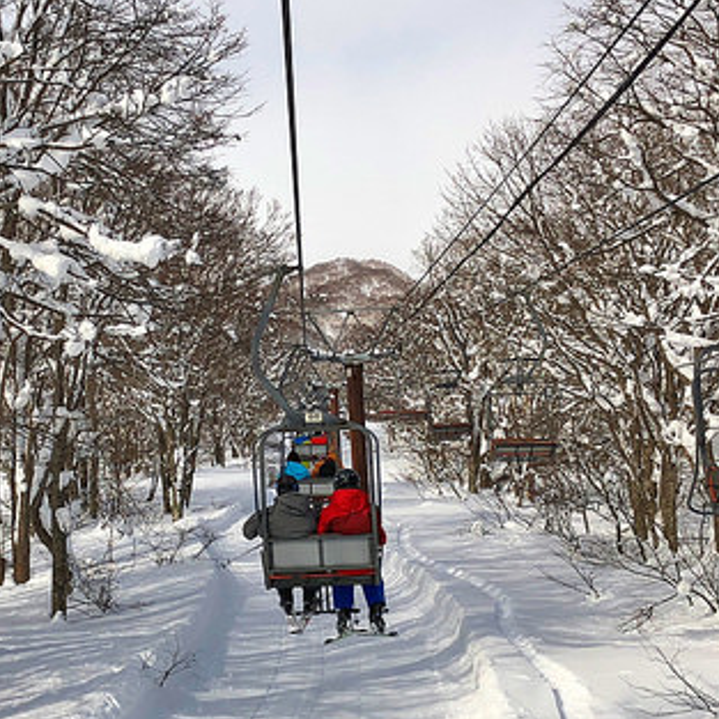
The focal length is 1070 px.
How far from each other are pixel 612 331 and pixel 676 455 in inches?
150

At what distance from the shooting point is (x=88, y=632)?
16.1 m

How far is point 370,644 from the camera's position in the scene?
16.1m

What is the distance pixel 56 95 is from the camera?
14.1m

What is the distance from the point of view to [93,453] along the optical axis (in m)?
25.7

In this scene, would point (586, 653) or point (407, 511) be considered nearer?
point (586, 653)

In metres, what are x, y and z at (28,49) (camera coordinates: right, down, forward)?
(-3.96, -3.71, 12.48)

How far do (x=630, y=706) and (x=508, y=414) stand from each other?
2732 centimetres

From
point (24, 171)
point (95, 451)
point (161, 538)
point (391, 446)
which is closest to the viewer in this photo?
point (24, 171)

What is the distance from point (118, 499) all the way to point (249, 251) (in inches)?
329

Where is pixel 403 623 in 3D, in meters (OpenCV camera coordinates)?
(0.72, 4.55, 18.45)

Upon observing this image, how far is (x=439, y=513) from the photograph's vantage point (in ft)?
125

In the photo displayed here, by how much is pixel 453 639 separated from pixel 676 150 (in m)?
9.71

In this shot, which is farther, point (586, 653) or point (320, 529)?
point (586, 653)

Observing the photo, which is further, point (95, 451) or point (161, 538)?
point (161, 538)

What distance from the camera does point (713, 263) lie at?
16.4m

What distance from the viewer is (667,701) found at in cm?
1054

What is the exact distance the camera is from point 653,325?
1509 centimetres

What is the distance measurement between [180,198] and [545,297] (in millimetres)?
8416

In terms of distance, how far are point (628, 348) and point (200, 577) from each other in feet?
32.3

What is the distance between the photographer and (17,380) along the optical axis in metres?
16.6

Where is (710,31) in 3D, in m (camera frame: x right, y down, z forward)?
(5.43, -5.12, 17.40)

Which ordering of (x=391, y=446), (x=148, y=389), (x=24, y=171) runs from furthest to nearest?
(x=391, y=446)
(x=148, y=389)
(x=24, y=171)
